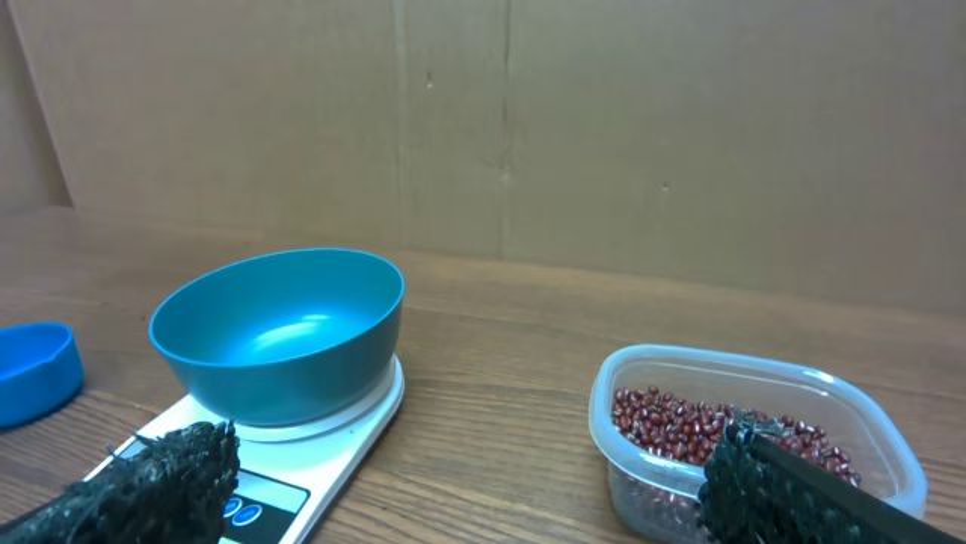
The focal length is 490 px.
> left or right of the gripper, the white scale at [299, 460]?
From what I can see, left.
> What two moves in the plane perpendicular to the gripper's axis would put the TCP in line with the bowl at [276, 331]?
The in-plane displacement from the gripper axis to the bowl at [276, 331] amounts to 17.0 cm left and 14.5 cm down.
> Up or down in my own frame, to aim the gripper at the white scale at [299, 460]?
In the gripper's frame, pointing straight at the white scale at [299, 460] requires the gripper to move down.
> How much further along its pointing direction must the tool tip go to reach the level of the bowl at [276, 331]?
27.6 cm ahead.
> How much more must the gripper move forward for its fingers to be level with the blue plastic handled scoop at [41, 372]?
Roughly 22.8 cm ahead of the tips.
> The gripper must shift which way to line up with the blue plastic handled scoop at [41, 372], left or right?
It's left for the blue plastic handled scoop at [41, 372].
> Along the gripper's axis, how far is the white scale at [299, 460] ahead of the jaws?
16.0 cm or so.
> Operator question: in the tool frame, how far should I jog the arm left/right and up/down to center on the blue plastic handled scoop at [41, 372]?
The sideways and vertical offset from the gripper's axis to the blue plastic handled scoop at [41, 372] is 33.3 cm left and 15.3 cm down.
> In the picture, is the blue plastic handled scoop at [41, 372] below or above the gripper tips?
The blue plastic handled scoop at [41, 372] appears above the gripper tips in the picture.
